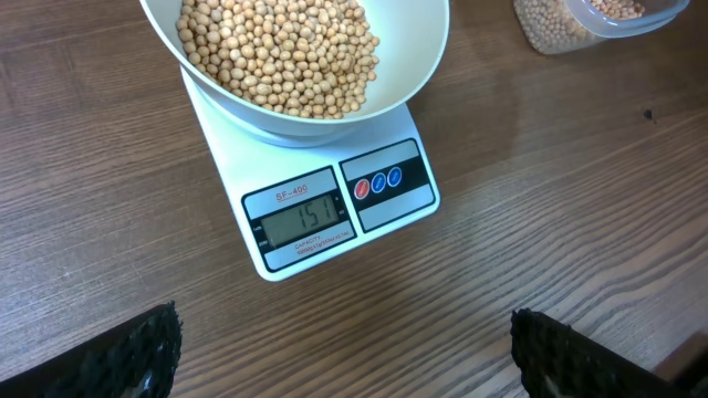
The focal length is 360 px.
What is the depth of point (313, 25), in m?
0.232
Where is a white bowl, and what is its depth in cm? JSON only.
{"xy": [409, 22], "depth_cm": 23.9}
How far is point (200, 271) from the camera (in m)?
0.240
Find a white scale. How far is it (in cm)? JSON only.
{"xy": [323, 197], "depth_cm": 25.8}
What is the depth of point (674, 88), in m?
0.437
